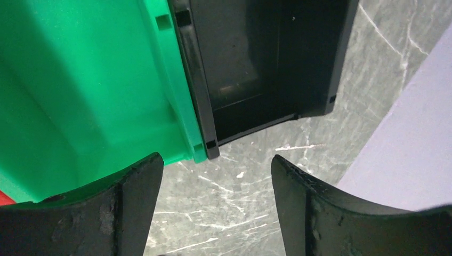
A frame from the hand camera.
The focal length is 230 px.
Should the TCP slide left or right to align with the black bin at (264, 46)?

right

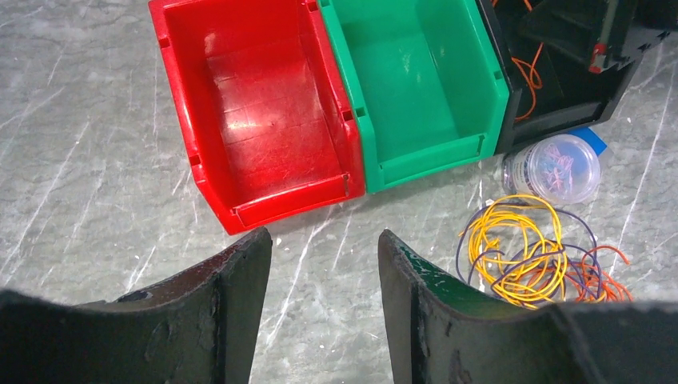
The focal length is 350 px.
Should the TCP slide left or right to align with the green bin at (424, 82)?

right

